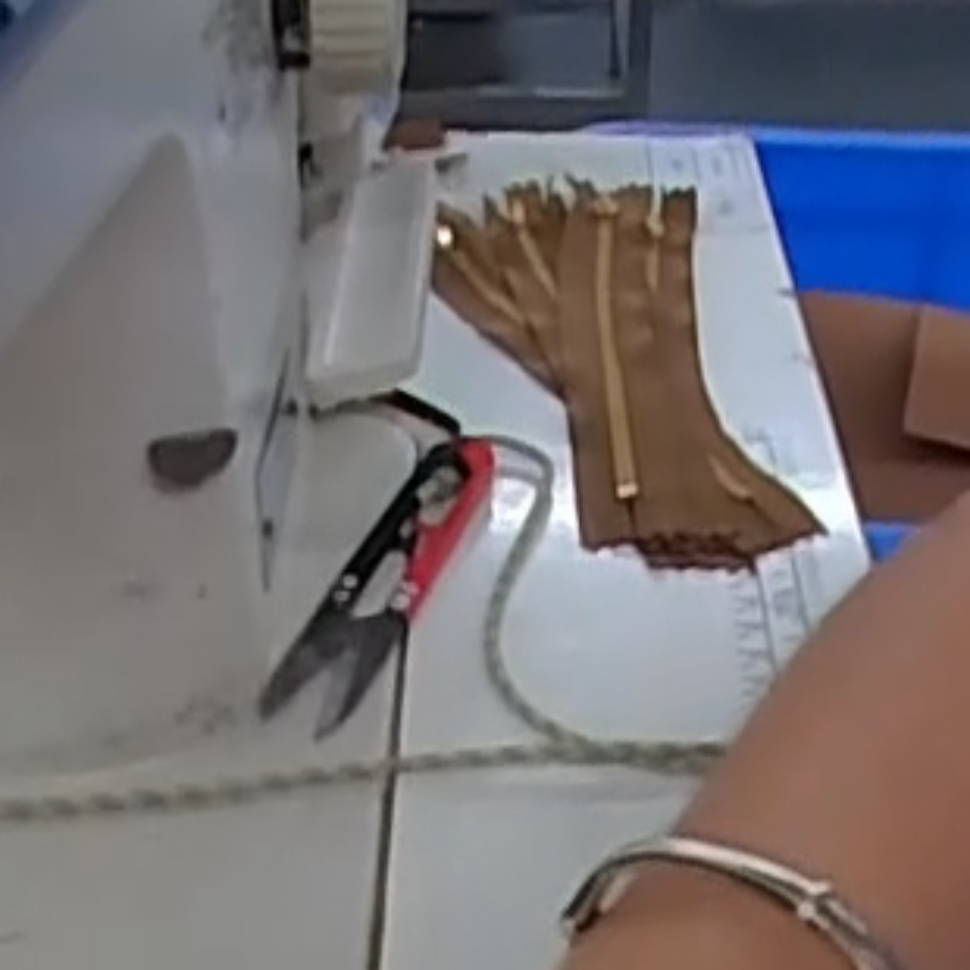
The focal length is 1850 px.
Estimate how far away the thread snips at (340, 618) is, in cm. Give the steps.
Endpoints: (457, 437), (268, 719)
Actual size ≈ 8.0 cm
Size in the image = √((457 − 268)² + (719 − 437)²) = 339 px
Distance from the camera = focal length × actual size ÷ size in the image = 1850 × 8.0 ÷ 339 = 43.7 cm
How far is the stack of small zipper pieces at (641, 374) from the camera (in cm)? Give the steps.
Endpoints: (540, 180), (690, 568)
Actual size ≈ 12.2 cm
Size in the image = √((690 − 540)² + (568 − 180)²) = 416 px
Distance from the camera = focal length × actual size ÷ size in the image = 1850 × 12.2 ÷ 416 = 54.3 cm
